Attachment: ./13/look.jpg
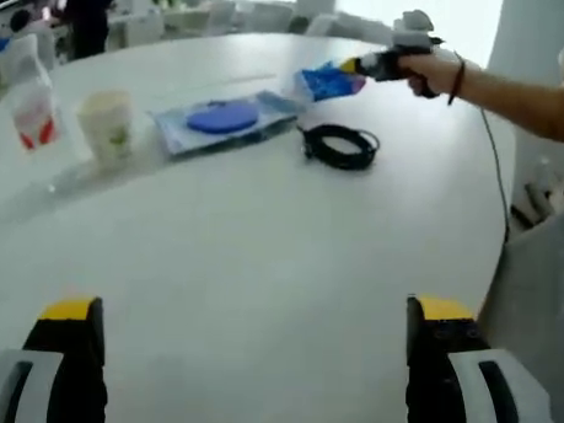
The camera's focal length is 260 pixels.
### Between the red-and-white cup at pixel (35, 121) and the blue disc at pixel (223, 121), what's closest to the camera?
The red-and-white cup.

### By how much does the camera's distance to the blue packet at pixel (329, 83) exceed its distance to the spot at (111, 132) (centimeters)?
19.6 cm.

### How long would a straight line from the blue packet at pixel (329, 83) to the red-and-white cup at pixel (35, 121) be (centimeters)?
43.9 cm.

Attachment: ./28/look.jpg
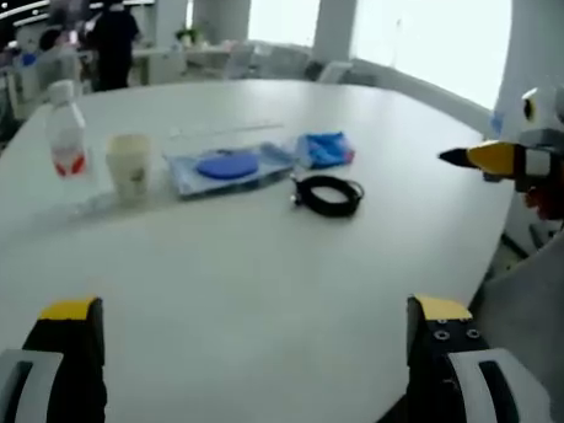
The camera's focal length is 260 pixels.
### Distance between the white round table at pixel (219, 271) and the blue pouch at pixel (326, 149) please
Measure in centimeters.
34.9 cm.

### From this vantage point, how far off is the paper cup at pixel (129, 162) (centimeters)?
28.0 cm.

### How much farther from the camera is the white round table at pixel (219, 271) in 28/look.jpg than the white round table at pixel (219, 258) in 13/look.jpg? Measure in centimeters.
5.8 cm.

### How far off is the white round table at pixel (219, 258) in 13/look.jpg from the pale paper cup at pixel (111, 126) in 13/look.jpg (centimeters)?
17.5 cm.

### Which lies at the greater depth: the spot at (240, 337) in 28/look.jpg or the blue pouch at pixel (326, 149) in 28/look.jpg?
The blue pouch at pixel (326, 149) in 28/look.jpg.

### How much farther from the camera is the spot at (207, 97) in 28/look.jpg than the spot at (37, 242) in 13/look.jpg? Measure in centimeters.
63.2 cm.

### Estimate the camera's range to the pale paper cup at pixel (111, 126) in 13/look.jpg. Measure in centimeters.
21.5 cm.

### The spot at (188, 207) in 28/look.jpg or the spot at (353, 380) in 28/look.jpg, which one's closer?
The spot at (353, 380) in 28/look.jpg.

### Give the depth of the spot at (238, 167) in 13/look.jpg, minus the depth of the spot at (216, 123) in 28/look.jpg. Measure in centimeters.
-31.5 cm.

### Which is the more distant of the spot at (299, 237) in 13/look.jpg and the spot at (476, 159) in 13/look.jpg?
The spot at (476, 159) in 13/look.jpg.

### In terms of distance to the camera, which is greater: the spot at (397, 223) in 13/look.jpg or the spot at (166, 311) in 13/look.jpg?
The spot at (397, 223) in 13/look.jpg.

